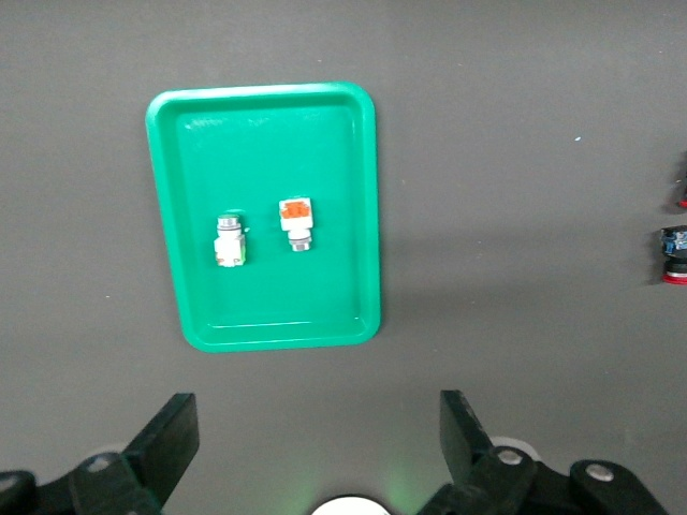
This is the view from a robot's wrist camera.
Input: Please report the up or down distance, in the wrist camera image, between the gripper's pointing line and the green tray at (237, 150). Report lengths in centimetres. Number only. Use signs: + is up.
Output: +16.9
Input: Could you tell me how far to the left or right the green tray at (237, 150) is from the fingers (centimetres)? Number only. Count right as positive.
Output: -12.5
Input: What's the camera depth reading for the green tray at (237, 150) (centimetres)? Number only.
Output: 51.3
